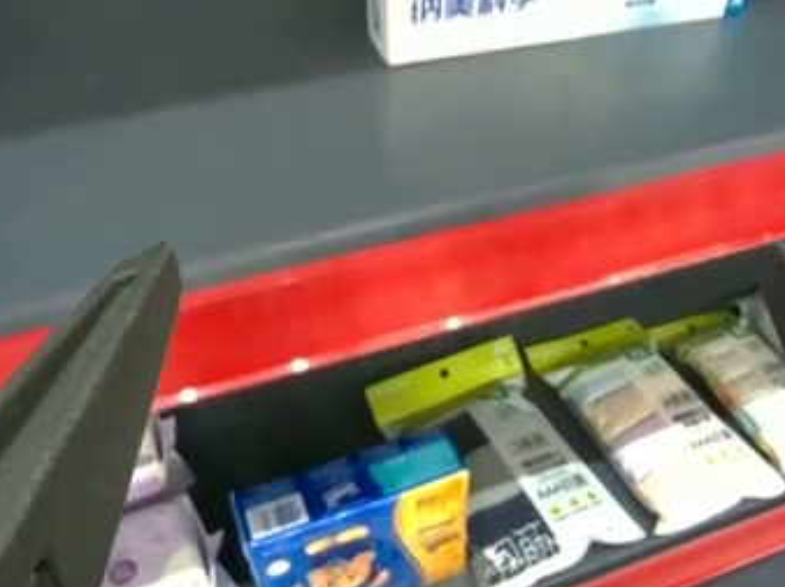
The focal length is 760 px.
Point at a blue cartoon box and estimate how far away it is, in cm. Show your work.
Location: (356, 523)
Opposite edges: (252, 569), (466, 498)
Span in pixels = sqrt((466 - 252)^2 + (569 - 498)^2) = 225 px
Actual span ≈ 15.7 cm
Depth = focal length * actual span / span in pixels = 760 * 15.7 / 225 = 53.0 cm
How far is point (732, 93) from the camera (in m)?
0.376
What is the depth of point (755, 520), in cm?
68.3
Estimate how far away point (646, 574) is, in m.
0.653
